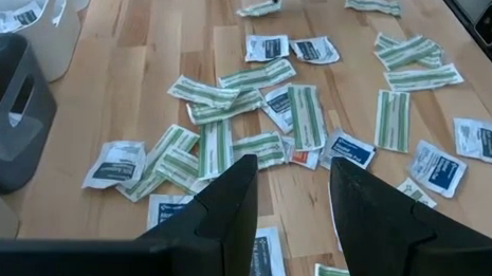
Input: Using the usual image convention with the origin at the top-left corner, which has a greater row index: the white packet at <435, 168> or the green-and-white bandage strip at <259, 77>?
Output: the white packet
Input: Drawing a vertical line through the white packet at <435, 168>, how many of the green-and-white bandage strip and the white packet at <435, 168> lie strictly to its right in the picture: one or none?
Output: none
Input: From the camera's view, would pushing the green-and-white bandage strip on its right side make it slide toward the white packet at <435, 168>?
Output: no
